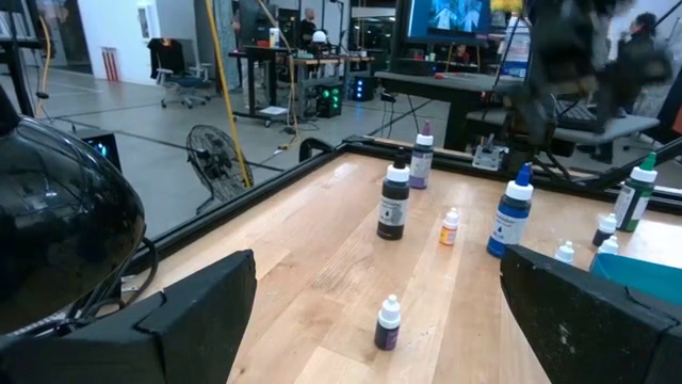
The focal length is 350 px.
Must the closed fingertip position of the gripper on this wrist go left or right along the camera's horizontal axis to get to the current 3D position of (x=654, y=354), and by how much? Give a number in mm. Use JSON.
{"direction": "right", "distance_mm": 43}

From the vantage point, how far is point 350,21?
13.891 ft

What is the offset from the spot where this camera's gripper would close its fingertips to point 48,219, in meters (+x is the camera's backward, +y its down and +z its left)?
(-0.062, -0.008, 0.159)

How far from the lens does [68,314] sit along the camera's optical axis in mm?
266

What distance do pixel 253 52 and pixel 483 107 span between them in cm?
331.0

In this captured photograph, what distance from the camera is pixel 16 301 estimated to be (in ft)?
0.540

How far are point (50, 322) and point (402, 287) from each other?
0.982ft

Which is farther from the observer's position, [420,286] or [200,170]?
[200,170]

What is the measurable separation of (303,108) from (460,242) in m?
3.790

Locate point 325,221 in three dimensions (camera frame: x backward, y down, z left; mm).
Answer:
(-486, 35, 26)

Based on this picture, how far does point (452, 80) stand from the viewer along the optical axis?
106.3cm

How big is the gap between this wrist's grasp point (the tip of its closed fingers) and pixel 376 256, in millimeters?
312

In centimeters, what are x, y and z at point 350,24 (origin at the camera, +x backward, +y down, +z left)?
(-424.2, -212.5, -7.5)

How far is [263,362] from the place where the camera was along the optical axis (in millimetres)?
261

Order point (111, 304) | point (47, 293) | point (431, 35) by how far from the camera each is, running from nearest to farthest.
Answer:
point (47, 293)
point (111, 304)
point (431, 35)

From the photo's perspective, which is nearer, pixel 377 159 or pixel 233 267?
pixel 233 267

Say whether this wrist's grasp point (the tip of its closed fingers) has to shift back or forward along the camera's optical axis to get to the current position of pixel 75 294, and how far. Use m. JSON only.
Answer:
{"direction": "forward", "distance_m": 0.076}

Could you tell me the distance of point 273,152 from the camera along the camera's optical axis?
3052 millimetres

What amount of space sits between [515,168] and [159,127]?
3509mm

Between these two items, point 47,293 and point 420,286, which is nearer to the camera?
point 47,293

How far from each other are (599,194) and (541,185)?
0.326 ft

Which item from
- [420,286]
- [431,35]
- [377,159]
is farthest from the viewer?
[431,35]

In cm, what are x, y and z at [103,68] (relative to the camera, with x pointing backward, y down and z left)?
(-488.1, -182.1, 343.4)

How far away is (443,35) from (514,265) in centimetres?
126.8

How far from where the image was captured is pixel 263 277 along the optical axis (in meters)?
0.362

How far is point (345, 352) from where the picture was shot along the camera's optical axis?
275mm

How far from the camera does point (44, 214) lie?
0.171 metres
